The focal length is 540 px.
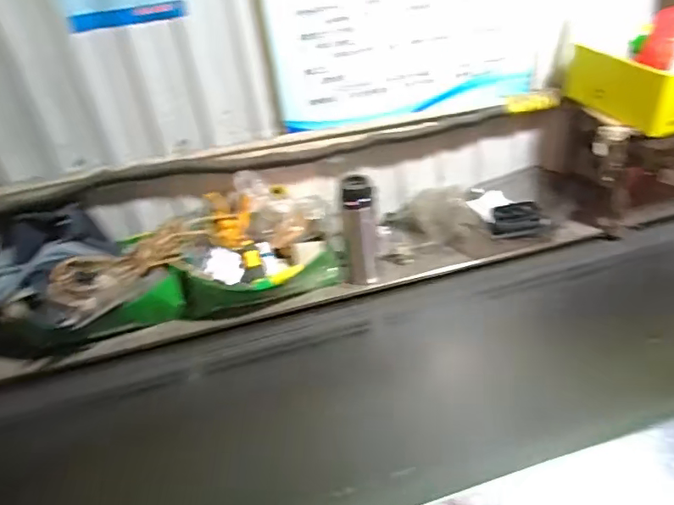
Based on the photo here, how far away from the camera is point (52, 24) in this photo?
0.938 metres

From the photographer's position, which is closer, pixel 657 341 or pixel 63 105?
pixel 63 105

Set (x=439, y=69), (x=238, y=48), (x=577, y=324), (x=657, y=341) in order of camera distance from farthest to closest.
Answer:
(x=577, y=324)
(x=657, y=341)
(x=439, y=69)
(x=238, y=48)

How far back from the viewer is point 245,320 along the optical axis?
1206 mm

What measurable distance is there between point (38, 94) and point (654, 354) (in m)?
1.702

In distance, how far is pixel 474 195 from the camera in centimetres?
131.2

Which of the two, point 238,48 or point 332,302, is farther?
point 332,302

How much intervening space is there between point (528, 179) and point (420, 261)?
360 mm

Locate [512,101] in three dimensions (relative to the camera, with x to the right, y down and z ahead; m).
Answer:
(0.399, -0.344, 1.189)

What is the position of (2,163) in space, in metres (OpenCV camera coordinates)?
(-0.665, -0.180, 1.092)

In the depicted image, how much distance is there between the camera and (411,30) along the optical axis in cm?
107.6

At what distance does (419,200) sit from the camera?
130.6cm

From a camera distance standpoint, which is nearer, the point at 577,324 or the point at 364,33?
the point at 364,33

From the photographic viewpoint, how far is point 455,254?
46.68 inches

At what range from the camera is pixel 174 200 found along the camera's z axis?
47.45 inches

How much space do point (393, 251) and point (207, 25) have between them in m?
0.606

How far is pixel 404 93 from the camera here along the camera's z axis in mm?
1149

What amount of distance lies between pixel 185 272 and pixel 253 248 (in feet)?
0.507

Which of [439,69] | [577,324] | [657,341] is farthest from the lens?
[577,324]

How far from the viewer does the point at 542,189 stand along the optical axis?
1.289 meters

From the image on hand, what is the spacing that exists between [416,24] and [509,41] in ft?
0.724

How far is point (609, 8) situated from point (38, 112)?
1192 millimetres

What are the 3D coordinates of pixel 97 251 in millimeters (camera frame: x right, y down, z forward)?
(-522, -4, 1198)
